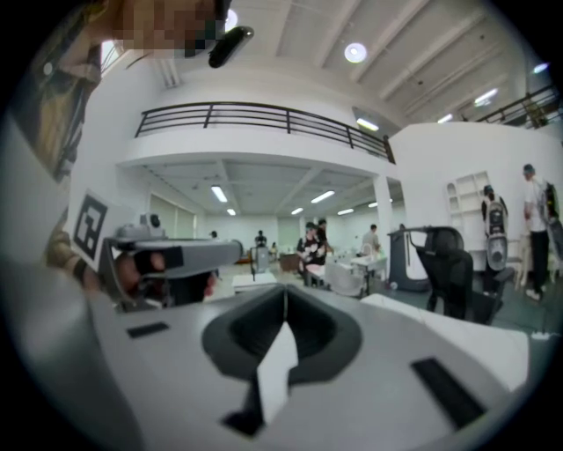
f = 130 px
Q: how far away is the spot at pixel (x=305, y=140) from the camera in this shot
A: About 206.6cm from the camera.
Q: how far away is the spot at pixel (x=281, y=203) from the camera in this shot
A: About 527.9cm from the camera.
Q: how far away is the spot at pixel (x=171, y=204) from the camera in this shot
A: About 351.7cm from the camera.
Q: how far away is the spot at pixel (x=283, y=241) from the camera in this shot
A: About 653.9cm from the camera.
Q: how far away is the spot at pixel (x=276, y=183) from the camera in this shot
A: About 343.0cm from the camera.
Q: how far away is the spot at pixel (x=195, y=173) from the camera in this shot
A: About 264.5cm from the camera.
